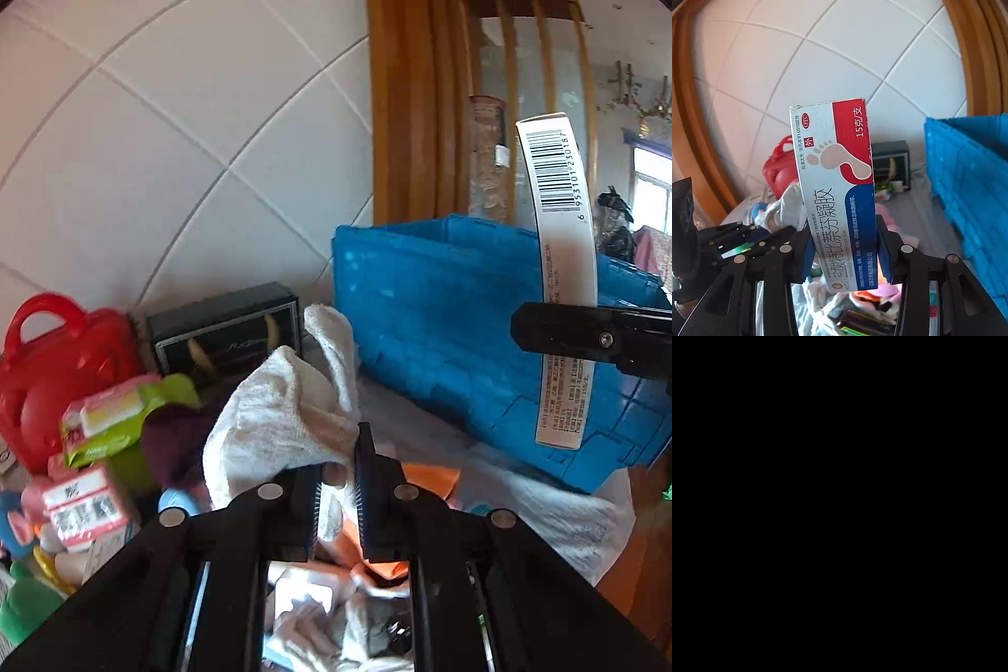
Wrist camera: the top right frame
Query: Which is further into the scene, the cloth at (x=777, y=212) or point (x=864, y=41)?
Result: Point (x=864, y=41) is further away.
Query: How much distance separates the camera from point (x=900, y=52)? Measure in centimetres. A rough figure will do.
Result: I'd say 56 centimetres.
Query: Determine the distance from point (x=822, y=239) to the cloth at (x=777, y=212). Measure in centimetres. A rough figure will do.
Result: They're about 11 centimetres apart.
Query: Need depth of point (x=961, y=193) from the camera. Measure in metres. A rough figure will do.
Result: It's 0.27 metres away.
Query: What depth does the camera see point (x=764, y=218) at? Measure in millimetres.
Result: I'd say 170 millimetres.
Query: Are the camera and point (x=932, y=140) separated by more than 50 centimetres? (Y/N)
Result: N
